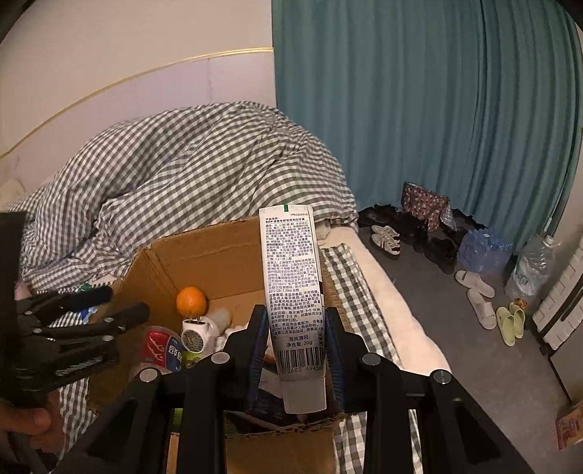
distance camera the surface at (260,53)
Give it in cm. About 95.7 cm
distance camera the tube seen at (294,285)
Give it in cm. About 11.7 cm
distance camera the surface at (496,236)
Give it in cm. About 118.1 cm
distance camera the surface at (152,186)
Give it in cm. About 42.1 cm
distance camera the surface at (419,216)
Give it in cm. About 161.5 cm
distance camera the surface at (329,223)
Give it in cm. About 54.1 cm
